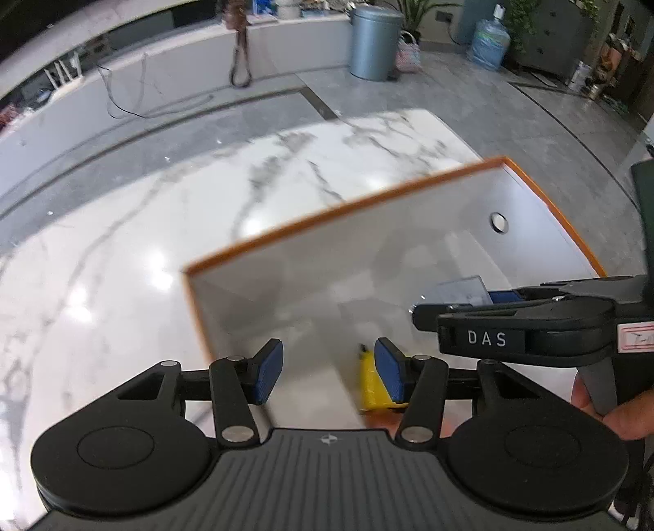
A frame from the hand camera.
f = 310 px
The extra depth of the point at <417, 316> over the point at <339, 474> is 14.2 cm.
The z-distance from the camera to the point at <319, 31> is 116.4 cm.
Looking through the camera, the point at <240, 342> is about 25.1 cm away.
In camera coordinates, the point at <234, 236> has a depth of 31.3 cm.
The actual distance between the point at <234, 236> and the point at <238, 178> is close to 9.1 cm.
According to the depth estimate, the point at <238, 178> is 35.7 cm from the camera.
